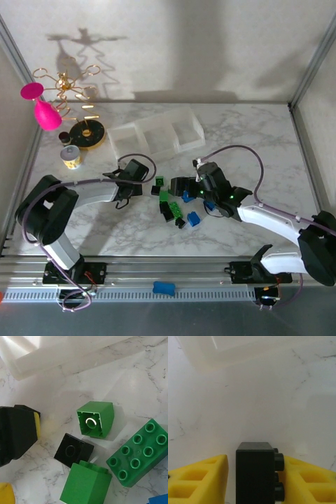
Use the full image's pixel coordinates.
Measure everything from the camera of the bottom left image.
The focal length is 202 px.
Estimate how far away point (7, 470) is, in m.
0.285
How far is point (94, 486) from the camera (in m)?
0.188
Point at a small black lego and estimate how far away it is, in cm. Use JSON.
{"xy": [74, 449], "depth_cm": 22.0}
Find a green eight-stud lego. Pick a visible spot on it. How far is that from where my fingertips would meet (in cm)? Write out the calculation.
Where the fingertips would meet: pixel (112, 494), depth ≈ 9.3 cm
Green eight-stud lego: pixel (140, 451), depth ≈ 18.8 cm
Ahead = object depth − fingertip depth = 18.8 − 9.3 = 9.5 cm
Right of the fingertips ≈ 2.6 cm
Down from the fingertips ≈ -0.4 cm
Distance = √(ahead² + right² + down²) = √(9.5² + 2.6² + (-0.4)²) = 9.9 cm
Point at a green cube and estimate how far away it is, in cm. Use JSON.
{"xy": [87, 485], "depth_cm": 18.8}
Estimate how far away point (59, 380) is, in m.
0.298
